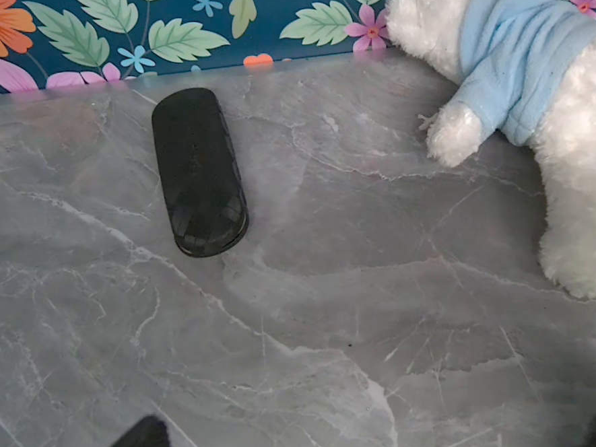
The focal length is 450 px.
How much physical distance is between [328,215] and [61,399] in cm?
22.0

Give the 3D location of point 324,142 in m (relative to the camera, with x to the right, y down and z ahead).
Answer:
(0.027, -0.072, 0.425)

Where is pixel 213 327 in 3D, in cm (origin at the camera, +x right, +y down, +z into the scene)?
(-5.8, 7.0, 35.8)

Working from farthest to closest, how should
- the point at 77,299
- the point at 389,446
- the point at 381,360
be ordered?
the point at 77,299, the point at 381,360, the point at 389,446

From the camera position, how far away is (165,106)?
430 mm

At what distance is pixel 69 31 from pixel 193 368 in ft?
1.10

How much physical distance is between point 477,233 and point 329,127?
6.66 inches

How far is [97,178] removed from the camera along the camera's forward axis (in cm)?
44.8

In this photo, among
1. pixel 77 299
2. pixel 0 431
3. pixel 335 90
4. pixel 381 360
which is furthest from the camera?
pixel 335 90

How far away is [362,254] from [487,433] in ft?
0.49

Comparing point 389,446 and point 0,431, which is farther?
point 0,431

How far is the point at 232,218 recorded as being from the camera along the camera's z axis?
36.6 cm

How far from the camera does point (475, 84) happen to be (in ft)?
1.08

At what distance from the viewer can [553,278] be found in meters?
0.32

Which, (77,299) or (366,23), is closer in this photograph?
(77,299)

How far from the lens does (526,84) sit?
30.8cm

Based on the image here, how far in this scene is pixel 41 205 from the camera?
44.3 cm

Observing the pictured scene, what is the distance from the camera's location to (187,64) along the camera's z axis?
0.50m

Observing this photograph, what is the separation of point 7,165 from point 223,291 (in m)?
0.25

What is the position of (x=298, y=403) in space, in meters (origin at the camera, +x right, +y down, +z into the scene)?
(0.003, 0.112, 0.320)

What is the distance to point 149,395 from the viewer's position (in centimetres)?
34.3

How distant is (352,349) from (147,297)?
162mm

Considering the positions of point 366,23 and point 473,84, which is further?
point 366,23
